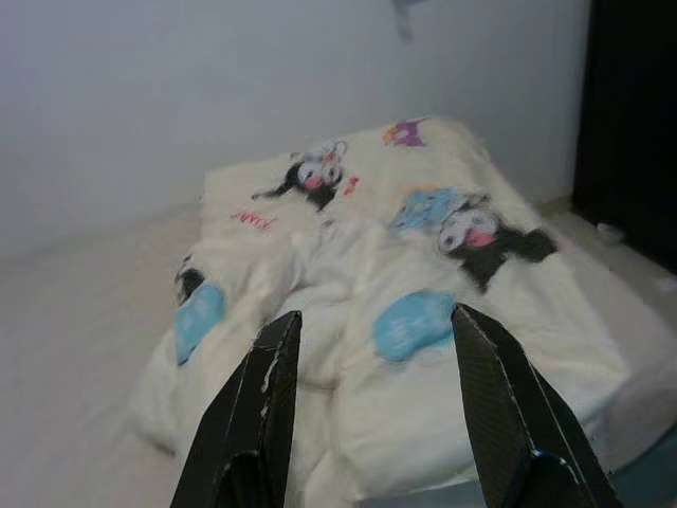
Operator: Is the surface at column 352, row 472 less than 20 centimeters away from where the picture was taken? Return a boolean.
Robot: false
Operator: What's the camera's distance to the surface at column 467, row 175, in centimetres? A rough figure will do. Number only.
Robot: 76
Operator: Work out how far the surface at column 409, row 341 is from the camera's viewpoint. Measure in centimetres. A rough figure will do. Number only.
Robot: 41
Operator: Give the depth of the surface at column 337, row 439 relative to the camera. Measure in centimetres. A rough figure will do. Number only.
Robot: 37
